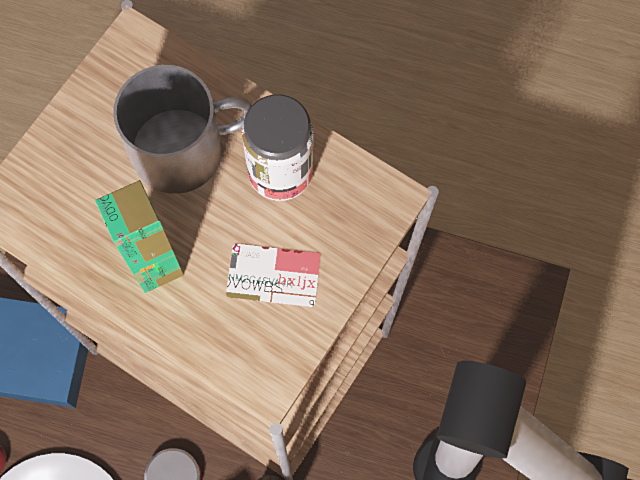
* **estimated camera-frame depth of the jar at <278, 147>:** 949 millimetres.
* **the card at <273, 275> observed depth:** 1041 millimetres.
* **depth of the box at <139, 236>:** 883 millimetres.
